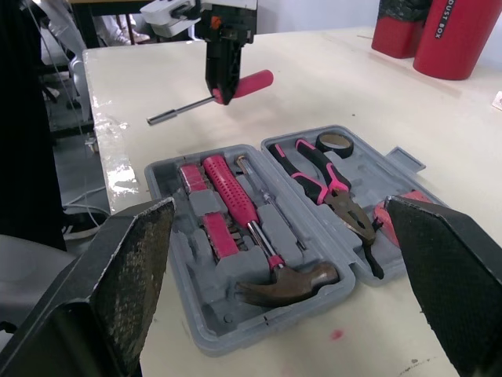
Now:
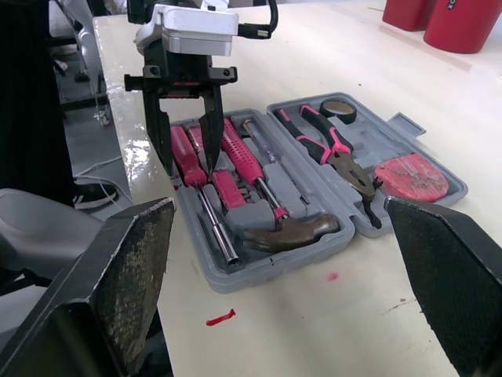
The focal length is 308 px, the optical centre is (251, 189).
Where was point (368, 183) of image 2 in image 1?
[367, 225]
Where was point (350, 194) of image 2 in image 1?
[349, 238]
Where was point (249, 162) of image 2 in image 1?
[243, 203]
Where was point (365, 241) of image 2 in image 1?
[367, 291]
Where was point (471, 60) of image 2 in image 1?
[461, 86]
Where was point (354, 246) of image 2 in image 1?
[356, 298]
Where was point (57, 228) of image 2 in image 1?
[37, 274]
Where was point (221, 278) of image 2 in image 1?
[210, 342]
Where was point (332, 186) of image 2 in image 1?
[331, 229]
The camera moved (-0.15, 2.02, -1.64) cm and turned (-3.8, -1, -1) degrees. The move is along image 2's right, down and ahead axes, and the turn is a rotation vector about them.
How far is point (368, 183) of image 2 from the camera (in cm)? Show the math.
In image 1: (367, 225)
Lens distortion: small
Corrected for the turn = (367, 225) rotated by (3.8, 1, 1) degrees = (372, 207)
Disparity in y = 207 − 183 = 24 px
Pixels from centre = 207 − 189 = 18 px
Depth = (focal length × move down − pixels from centre × move ahead) / disparity = (308 × 2.02 − 18 × (-1.64)) / 24 = (622.16 − (-29.52)) / 24 = 651.68 / 24 = 27.2 cm
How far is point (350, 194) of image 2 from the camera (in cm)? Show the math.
In image 1: (349, 238)
Lens distortion: small
Corrected for the turn = (349, 238) rotated by (3.8, 1, 1) degrees = (353, 219)
Disparity in y = 219 − 194 = 25 px
Pixels from centre = 219 − 189 = 30 px
Depth = (focal length × move down − pixels from centre × move ahead) / disparity = (308 × 2.02 − 30 × (-1.64)) / 25 = (622.16 − (-49.2)) / 25 = 671.36 / 25 = 26.9 cm
